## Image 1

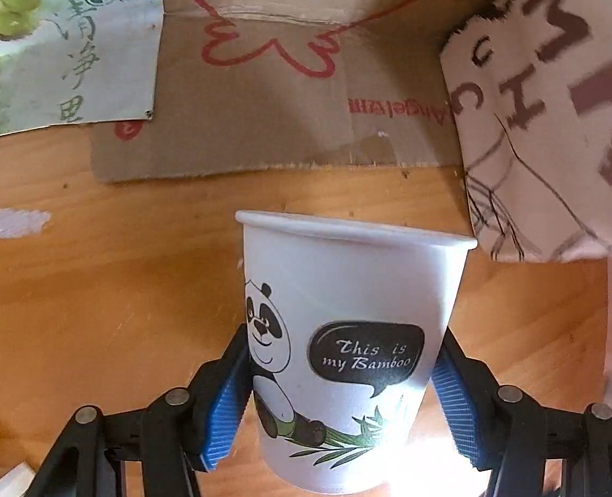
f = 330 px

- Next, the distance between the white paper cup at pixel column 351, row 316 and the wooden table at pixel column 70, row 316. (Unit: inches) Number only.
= 5
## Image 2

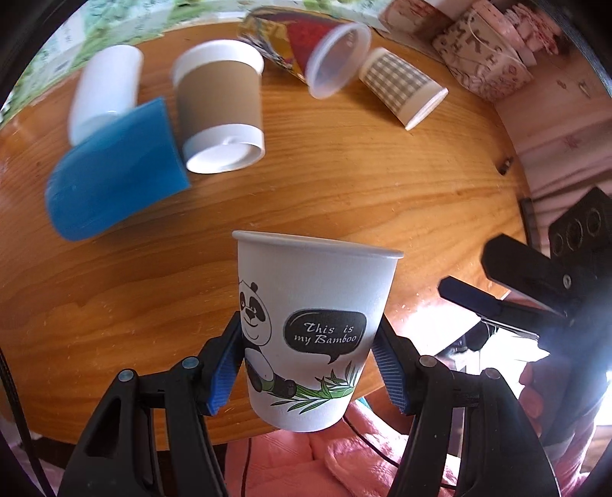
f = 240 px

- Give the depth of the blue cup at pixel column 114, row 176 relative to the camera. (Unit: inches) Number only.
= 4
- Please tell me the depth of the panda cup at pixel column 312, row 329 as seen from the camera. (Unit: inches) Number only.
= 3
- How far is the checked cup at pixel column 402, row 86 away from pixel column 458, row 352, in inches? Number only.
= 33
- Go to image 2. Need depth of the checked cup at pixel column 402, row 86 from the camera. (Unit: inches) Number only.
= 7
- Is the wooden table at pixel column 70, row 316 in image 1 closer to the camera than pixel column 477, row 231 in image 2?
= yes
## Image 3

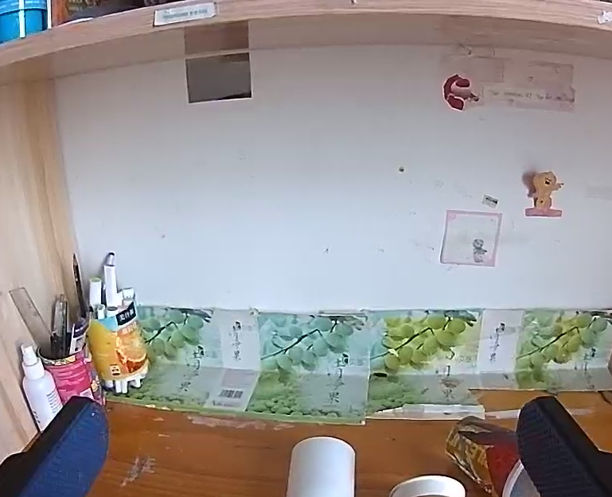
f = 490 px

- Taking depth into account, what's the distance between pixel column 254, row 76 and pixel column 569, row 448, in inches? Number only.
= 21
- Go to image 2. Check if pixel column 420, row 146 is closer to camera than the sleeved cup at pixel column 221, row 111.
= no
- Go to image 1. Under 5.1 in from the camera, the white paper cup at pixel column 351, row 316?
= yes
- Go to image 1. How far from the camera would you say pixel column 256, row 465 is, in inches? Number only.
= 5
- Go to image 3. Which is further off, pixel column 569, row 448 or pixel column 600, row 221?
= pixel column 600, row 221
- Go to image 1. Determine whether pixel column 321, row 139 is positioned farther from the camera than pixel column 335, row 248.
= yes
